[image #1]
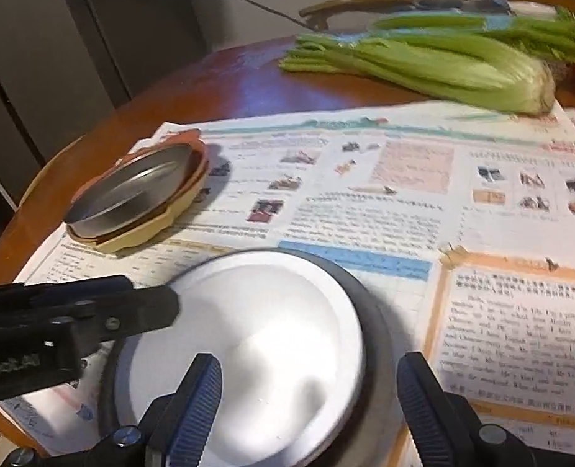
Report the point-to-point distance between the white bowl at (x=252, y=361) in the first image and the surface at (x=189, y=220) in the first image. 17.7 centimetres
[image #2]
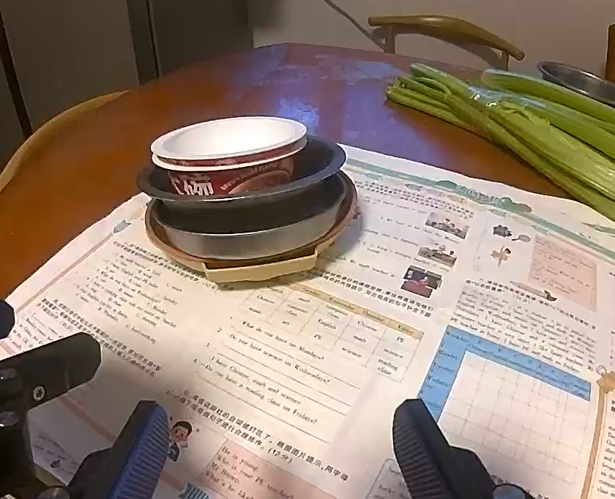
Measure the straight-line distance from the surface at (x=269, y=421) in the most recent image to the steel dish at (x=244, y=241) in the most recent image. 10.5 centimetres
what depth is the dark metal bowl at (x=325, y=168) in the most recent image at 28.8 centimetres
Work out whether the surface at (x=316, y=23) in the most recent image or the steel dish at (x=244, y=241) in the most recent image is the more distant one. The surface at (x=316, y=23) in the most recent image
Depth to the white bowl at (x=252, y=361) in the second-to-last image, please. 17.6 centimetres
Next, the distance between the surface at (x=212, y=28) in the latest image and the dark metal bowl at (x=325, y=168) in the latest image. 114.1 centimetres
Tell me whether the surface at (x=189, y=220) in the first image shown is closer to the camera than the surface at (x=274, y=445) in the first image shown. No
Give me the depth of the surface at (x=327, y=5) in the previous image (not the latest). 122.1 centimetres
